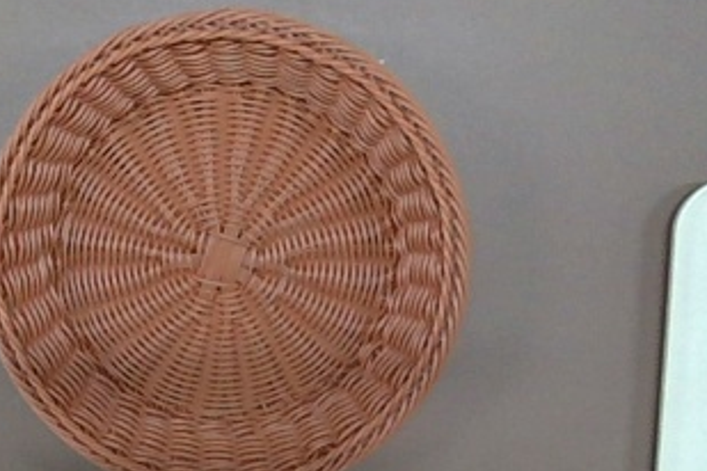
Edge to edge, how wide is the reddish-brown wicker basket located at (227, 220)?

29.0 cm

